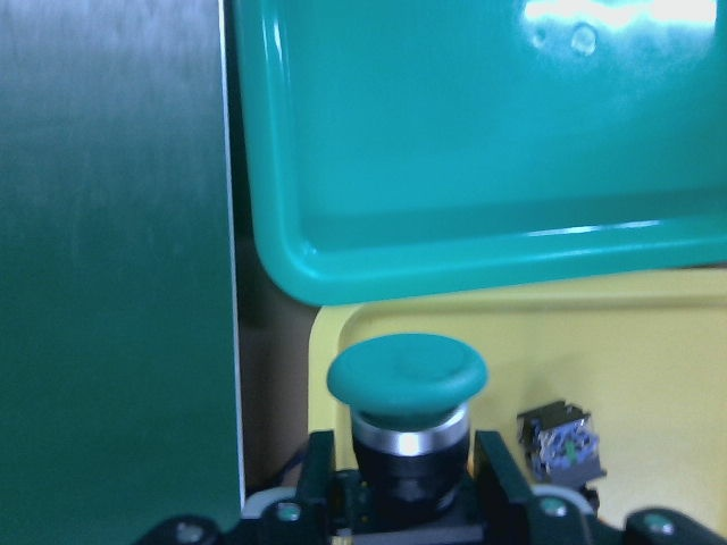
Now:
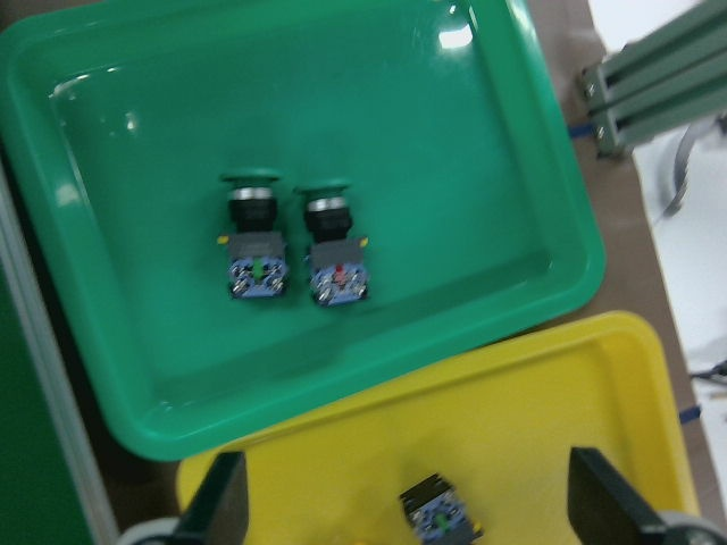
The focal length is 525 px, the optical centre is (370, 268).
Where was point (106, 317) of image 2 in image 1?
[277, 118]
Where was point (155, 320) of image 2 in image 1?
[317, 144]
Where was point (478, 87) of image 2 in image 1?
out of view
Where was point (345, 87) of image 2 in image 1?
out of view
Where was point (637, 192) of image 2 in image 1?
out of view
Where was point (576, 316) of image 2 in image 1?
out of view
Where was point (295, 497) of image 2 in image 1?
hidden
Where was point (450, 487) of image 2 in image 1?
[587, 415]
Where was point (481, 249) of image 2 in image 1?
[674, 169]
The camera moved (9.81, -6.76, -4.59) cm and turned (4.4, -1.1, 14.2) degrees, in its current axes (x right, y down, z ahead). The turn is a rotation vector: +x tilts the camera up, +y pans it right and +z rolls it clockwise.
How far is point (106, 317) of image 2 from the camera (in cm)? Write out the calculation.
Match in image 1: (277, 118)
Lens distortion: small
With the camera's turn undone = (277, 118) rotated by (-4.4, 1.1, -14.2) degrees = (260, 186)
Disparity in x = 260 - 106 = 154 px
Pixels from centre = 260 - 370 = -110 px
Depth = (focal length × move right - pixels from centre × move ahead) / disparity = (525 × 9.81 - (-110) × (-4.59)) / 154 = (5150.25 - 504.9) / 154 = 4645.35 / 154 = 30.2 cm
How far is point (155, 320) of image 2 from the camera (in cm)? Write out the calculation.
Match in image 1: (317, 144)
Lens distortion: small
With the camera's turn undone = (317, 144) rotated by (-4.4, 1.1, -14.2) degrees = (304, 201)
Disparity in x = 304 - 155 = 149 px
Pixels from centre = 304 - 370 = -66 px
Depth = (focal length × move right - pixels from centre × move ahead) / disparity = (525 × 9.81 - (-66) × (-4.59)) / 149 = (5150.25 - 302.94) / 149 = 4847.31 / 149 = 32.5 cm
